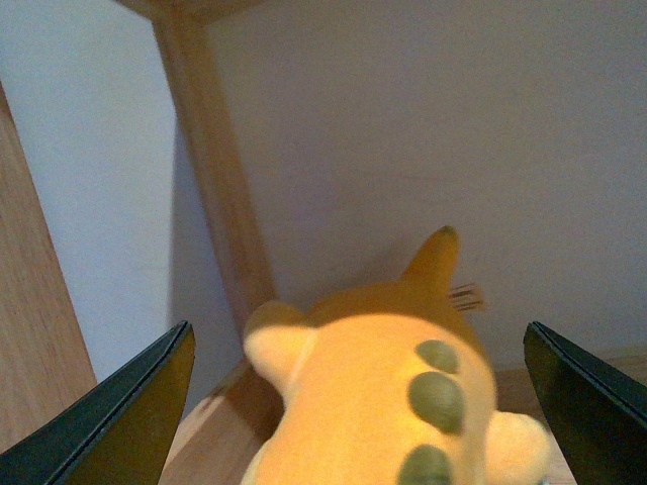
To separate the orange-yellow plush animal at (374, 395) from the wooden upright post at (217, 193) by inserting the gripper between them, on which side of the orange-yellow plush animal at (374, 395) does it enter in the image, left or right?
=> left
Going sideways from the left border of the picture to the wooden upright post at (217, 193), would the path cross the orange-yellow plush animal at (374, 395)'s horizontal position?
=> no
Would taping a card over the left half of the image leave the light wooden shelf board at (213, 435) mostly uncovered?
=> no
To stretch a string straight from the camera to one object, which needs the shorter string, the orange-yellow plush animal at (374, 395) or the wooden upright post at (217, 193)?
=> the orange-yellow plush animal
